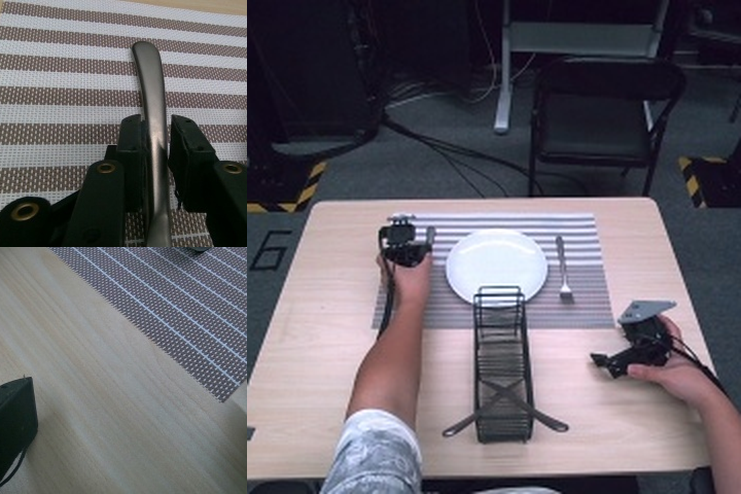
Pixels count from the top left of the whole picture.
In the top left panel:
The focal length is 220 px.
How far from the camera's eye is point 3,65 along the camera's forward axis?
5.14 inches

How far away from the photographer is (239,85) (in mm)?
147

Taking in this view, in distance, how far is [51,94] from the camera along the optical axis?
0.126 metres

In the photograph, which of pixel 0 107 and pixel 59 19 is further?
pixel 59 19

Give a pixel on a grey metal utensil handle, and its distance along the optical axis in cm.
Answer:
(149, 72), 12.3 cm

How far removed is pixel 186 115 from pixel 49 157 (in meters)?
0.079

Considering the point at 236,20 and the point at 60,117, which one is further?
the point at 236,20

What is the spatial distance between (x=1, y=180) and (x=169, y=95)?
9.8 centimetres

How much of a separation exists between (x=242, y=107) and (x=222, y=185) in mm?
96

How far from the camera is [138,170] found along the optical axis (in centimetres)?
7.2

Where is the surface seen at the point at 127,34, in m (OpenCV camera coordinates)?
(0.003, -0.062, 0.155)

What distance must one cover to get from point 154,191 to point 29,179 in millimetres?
57

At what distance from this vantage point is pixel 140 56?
0.434 feet

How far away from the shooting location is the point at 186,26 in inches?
6.59

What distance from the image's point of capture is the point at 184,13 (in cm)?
17.5

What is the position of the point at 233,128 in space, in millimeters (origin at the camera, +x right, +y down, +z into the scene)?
(67, 3, 131)

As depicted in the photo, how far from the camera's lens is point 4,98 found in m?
0.121

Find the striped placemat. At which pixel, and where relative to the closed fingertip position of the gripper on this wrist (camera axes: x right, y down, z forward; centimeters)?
(47, 103), offset (-5.7, -1.8, 1.0)
